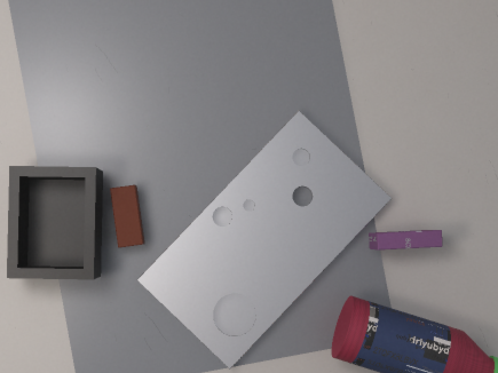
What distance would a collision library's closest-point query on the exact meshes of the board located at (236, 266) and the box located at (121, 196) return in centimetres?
1.7
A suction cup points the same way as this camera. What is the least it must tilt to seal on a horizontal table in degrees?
4
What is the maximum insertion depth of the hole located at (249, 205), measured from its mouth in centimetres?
0.4
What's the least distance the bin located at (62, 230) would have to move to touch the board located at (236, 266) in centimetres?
3.3
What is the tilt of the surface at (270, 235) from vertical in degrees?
90
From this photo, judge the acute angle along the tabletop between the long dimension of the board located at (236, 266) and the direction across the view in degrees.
46
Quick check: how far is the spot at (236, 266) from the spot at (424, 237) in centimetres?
16.6
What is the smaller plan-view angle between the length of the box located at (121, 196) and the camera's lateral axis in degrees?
82
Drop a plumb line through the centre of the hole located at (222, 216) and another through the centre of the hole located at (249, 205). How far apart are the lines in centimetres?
2.6
